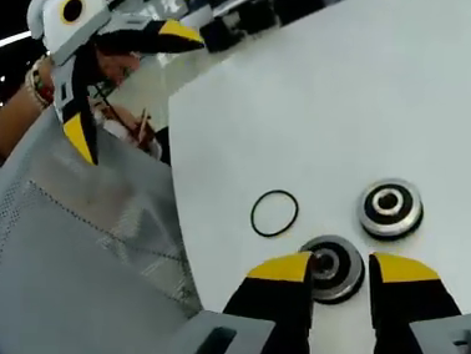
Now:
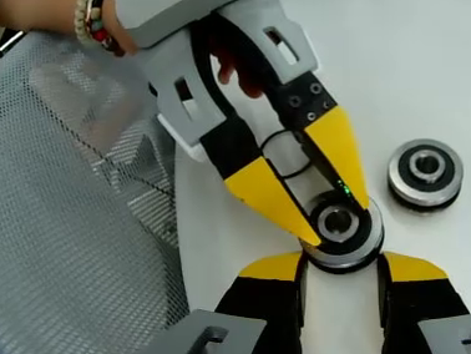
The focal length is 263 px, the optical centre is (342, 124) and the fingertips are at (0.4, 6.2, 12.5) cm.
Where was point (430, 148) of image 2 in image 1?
[389, 187]
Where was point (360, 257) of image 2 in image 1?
[346, 288]
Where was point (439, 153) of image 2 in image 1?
[397, 190]
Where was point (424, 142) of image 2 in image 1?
[383, 182]
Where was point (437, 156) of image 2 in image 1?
[396, 192]
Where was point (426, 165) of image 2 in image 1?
[387, 202]
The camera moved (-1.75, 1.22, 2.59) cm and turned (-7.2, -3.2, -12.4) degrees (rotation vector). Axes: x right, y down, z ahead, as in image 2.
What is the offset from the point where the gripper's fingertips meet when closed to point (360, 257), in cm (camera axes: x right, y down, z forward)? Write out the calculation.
Match in image 1: (346, 288)
Lens distortion: too large to triangulate
Depth: about 10.7 cm
Right of the camera: about 0.8 cm
Down from the camera: about 6.0 cm
From the fingertips = (right, down, depth) - fingertips = (0.8, 6.0, 10.7) - (0.4, 6.2, 12.5) = (0.4, -0.2, -1.8) cm
Between the fingers? yes
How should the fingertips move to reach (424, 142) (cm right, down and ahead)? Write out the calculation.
Match in image 1: (383, 182)
Lens distortion: small
With the camera's turn undone = (383, 182) rotated by (7.2, 3.2, 12.4) degrees = (387, 158)
Parallax in x = 387 - 424 = -37 px
Pixels from centre = 387 - 342 = 45 px
Depth = (focal length * move right - pixels from centre * move ahead) / parallax = (263 * (-1.75) - 45 * 2.59) / (-37) = (-460.25 - 116.55) / (-37) = -576.8 / (-37) = 15.6 cm
Right of the camera = (x - centre x) * depth / focal length = (424 - 342) * 15.6 / 263 = 4.9 cm
Down from the camera = (y - centre y) * depth / focal length = (142 - 124) * 15.6 / 263 = 1.1 cm
From the fingertips = (right, down, depth) - fingertips = (4.9, 1.1, 15.6) - (0.4, 6.2, 12.5) = (4.5, -5.1, 3.1) cm
Between the fingers? no
